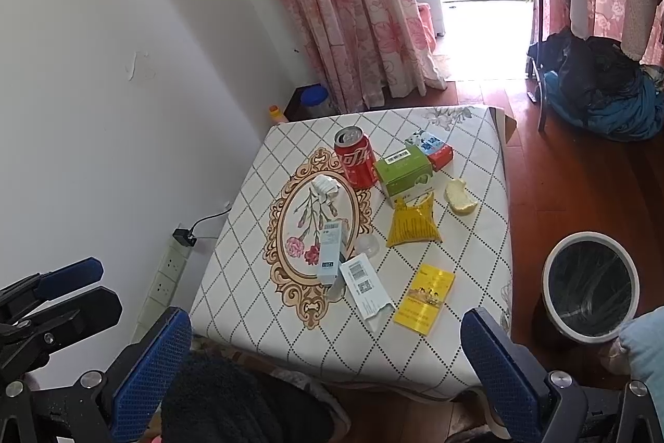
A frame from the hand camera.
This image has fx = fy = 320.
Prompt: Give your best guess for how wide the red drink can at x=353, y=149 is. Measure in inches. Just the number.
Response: 2.3

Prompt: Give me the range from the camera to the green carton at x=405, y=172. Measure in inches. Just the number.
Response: 20.1

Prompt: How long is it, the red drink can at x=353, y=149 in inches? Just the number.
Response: 4.8

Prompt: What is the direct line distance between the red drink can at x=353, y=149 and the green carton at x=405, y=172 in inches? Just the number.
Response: 3.8

